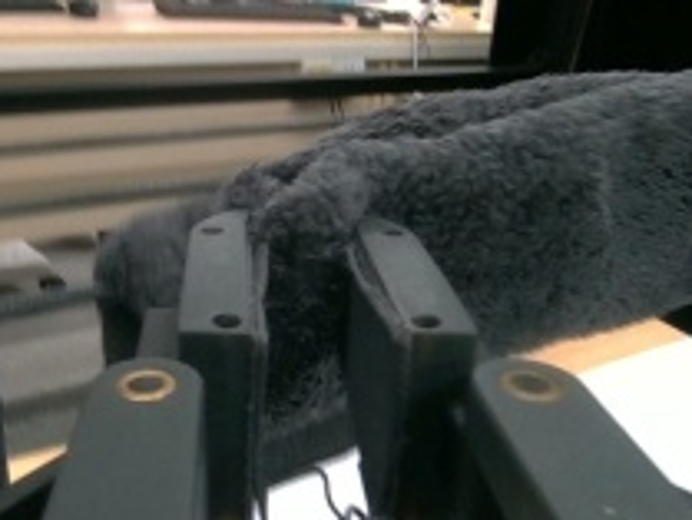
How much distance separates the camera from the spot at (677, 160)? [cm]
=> The camera is 15.8cm from the spot at (677, 160).
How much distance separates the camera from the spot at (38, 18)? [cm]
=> The camera is 133.8cm from the spot at (38, 18).
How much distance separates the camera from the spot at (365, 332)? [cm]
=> The camera is 8.8cm from the spot at (365, 332).
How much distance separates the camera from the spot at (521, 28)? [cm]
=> The camera is 155.2cm from the spot at (521, 28).
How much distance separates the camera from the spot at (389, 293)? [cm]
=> The camera is 8.4cm from the spot at (389, 293).
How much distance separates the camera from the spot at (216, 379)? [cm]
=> The camera is 7.5cm from the spot at (216, 379).
